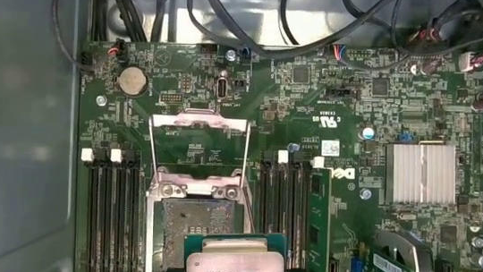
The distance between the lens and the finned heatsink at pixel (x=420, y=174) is 245 mm.
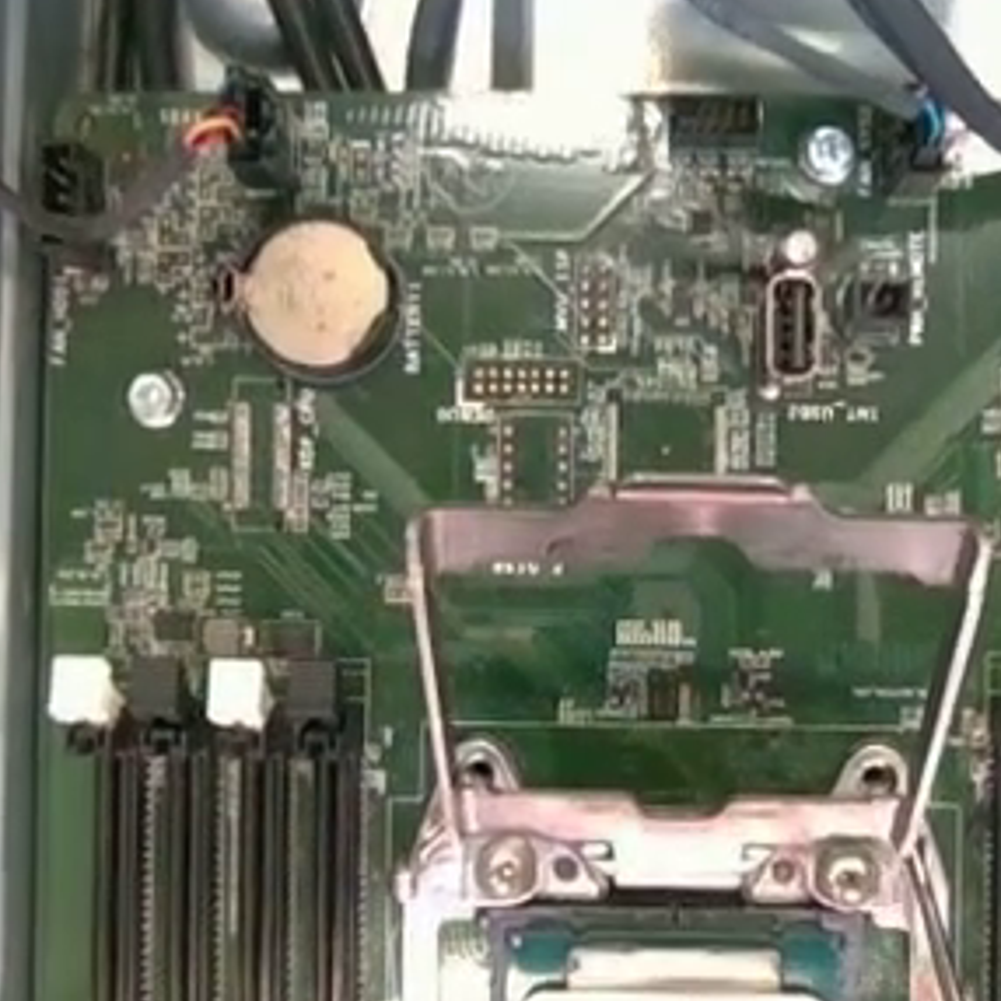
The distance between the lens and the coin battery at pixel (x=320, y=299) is 190 mm.
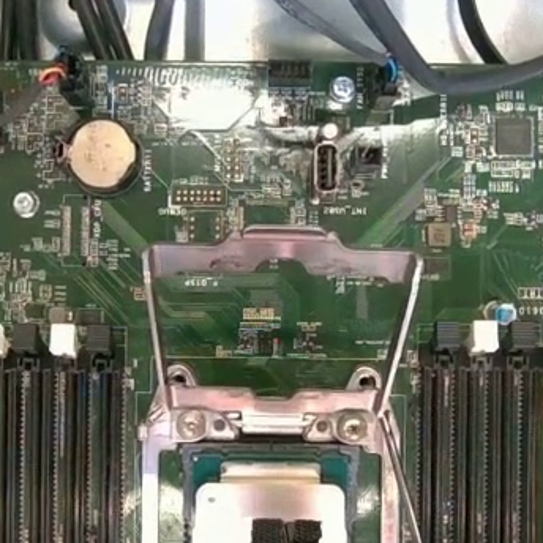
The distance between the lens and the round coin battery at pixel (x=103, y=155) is 181 mm.
